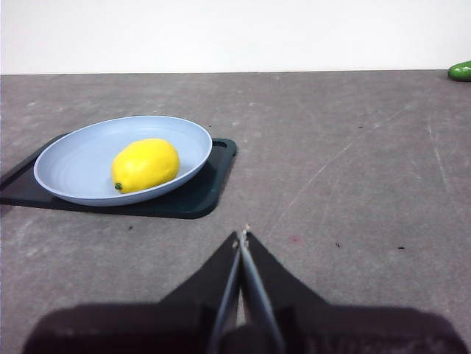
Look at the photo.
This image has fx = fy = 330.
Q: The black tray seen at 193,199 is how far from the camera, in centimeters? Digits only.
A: 34.7
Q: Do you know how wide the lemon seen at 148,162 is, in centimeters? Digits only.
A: 6.8
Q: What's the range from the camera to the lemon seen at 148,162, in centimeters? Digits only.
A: 32.6
